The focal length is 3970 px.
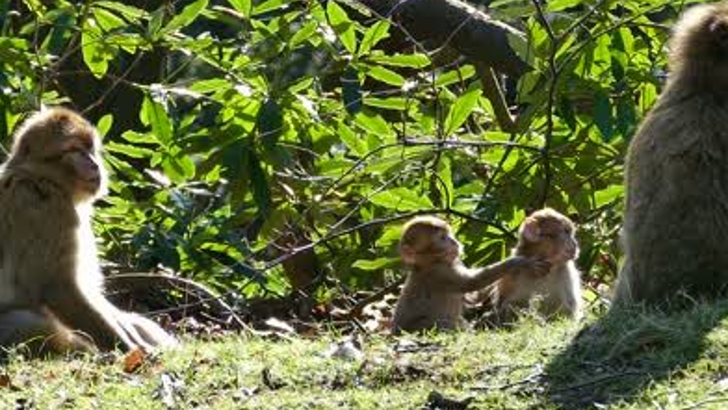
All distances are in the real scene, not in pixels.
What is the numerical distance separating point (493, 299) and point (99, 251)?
10.5 ft

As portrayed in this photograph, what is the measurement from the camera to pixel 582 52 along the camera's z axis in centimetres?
2072

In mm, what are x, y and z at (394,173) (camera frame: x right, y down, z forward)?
(171, -176, 22188)

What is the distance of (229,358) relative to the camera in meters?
16.1

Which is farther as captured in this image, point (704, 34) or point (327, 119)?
point (327, 119)

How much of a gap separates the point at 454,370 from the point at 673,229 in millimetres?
1462

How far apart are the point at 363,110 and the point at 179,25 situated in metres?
1.71

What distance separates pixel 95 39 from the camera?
71.9ft

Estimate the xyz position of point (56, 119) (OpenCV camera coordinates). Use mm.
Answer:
(-1408, -391, 18231)

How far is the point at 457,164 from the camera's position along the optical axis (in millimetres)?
22667

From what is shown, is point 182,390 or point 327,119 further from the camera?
point 327,119

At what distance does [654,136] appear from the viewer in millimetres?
16280

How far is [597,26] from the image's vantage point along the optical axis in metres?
20.8

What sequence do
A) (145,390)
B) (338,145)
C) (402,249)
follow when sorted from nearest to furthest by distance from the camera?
(145,390), (402,249), (338,145)

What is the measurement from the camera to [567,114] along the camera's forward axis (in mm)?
21080

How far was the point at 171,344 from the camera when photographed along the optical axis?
59.6 feet

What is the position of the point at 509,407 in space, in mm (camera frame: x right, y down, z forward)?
(502, 697, 13671)

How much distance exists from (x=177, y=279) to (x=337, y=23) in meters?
1.90

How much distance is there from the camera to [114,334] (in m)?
17.8

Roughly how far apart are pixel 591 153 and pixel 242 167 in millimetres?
2104

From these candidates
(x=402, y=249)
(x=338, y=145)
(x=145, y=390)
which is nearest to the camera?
(x=145, y=390)

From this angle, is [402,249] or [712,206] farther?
[402,249]

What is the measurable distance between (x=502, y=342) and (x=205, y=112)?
21.0 ft
